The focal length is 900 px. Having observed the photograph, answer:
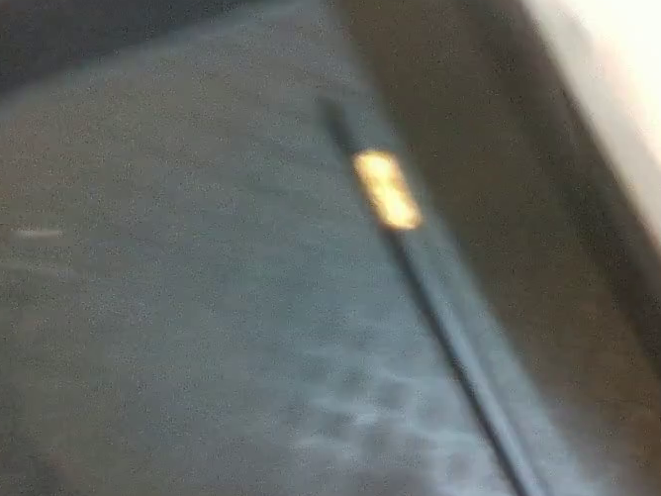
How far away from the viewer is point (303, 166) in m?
0.247

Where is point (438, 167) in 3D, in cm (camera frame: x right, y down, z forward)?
(3.0, -2.3, 25.1)

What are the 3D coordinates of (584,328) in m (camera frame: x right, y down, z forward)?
(0.070, 0.022, 0.244)

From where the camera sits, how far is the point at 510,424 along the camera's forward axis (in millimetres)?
234

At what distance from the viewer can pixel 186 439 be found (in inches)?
8.77

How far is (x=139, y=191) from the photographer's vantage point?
24.0 centimetres

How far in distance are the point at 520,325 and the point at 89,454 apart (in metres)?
0.114

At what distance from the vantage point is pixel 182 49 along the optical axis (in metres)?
0.253

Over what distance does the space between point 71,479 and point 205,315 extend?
0.049 meters

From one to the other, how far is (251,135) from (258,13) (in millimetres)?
37

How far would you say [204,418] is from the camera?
0.225m

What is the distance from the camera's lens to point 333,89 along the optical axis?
0.832 feet

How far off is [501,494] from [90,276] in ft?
0.387

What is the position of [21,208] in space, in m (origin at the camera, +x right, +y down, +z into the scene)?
(-0.077, -0.010, 0.235)

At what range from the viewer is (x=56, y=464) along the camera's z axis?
8.56 inches

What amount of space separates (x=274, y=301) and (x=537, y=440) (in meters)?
0.079

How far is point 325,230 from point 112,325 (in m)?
0.059

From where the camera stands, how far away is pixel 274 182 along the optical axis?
24.5 centimetres
